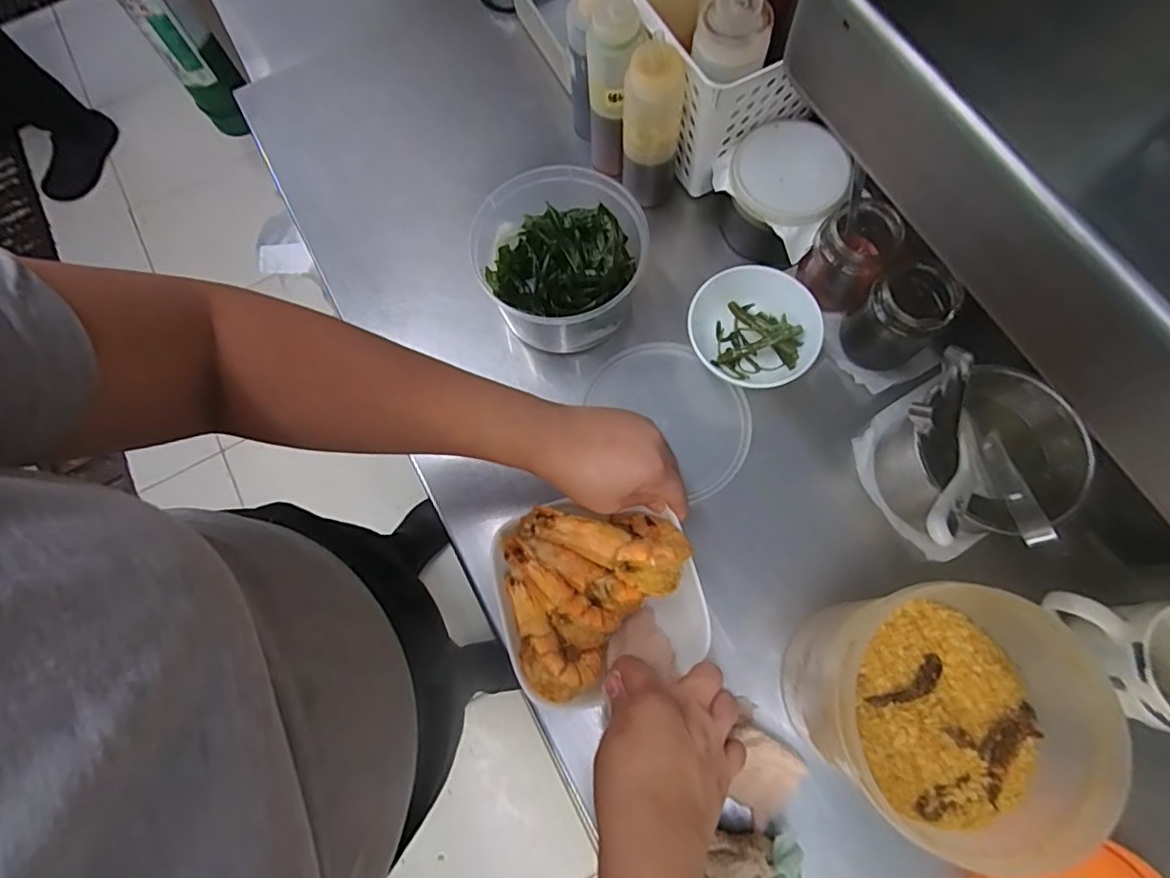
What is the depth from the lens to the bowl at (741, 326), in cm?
50.9
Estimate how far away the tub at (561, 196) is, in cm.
51.7
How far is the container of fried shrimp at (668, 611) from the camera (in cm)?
43.1
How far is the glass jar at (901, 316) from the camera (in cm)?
48.3
